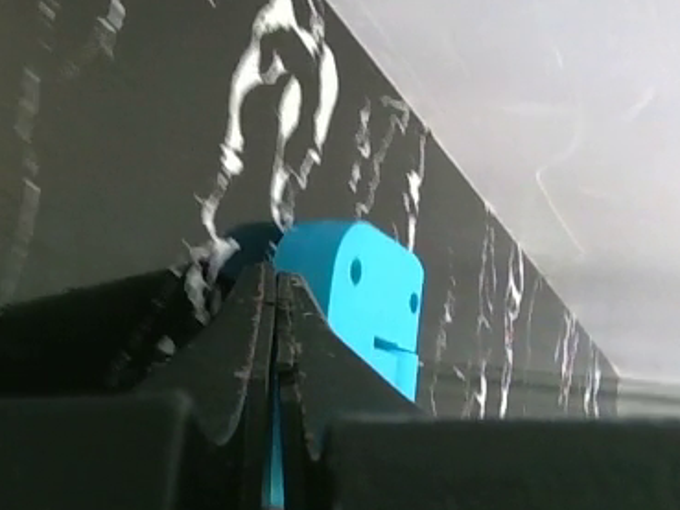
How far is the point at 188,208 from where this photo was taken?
5.33 inches

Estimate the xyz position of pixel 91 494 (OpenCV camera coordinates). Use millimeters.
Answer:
(-11, 10, 31)

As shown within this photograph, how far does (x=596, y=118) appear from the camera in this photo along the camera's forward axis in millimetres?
226

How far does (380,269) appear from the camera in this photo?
170mm

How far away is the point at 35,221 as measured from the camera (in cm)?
10.4

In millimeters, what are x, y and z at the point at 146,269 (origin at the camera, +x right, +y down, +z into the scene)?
(-34, 3, 125)

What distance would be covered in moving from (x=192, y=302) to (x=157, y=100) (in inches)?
1.53

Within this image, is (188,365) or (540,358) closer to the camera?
(188,365)

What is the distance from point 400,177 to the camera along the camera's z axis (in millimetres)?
226

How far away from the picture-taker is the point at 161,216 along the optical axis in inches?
5.06

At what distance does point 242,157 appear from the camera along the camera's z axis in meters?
0.15

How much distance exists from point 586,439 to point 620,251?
1.096ft

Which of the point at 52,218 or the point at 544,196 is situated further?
the point at 544,196

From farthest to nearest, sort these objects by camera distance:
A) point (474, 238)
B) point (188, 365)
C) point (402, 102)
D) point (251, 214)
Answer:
point (474, 238), point (402, 102), point (251, 214), point (188, 365)

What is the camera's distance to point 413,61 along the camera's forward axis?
0.21 meters

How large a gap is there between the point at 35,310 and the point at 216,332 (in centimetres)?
2.7

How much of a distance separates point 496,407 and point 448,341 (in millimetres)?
71

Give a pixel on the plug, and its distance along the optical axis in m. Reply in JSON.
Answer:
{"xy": [362, 288], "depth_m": 0.163}
